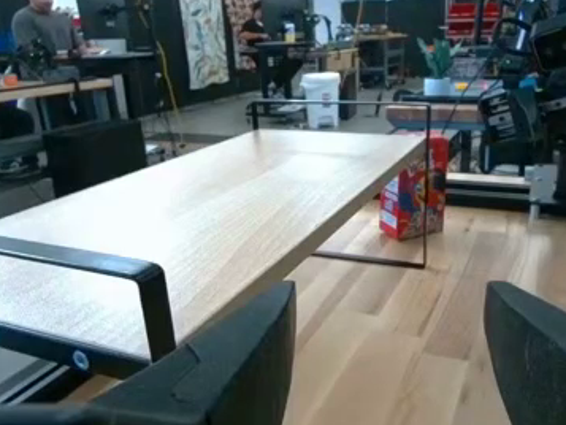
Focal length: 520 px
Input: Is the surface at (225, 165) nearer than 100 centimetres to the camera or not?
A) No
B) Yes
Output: B)
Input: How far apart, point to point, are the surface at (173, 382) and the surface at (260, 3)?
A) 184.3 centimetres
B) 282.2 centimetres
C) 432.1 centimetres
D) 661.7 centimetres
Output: C)
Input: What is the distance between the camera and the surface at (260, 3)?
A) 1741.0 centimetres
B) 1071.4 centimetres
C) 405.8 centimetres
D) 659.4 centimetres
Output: C)
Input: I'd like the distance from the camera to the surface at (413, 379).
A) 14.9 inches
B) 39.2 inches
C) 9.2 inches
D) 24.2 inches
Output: A)
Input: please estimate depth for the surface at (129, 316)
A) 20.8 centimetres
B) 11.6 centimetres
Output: A)
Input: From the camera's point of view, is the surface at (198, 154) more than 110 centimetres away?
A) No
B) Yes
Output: A)
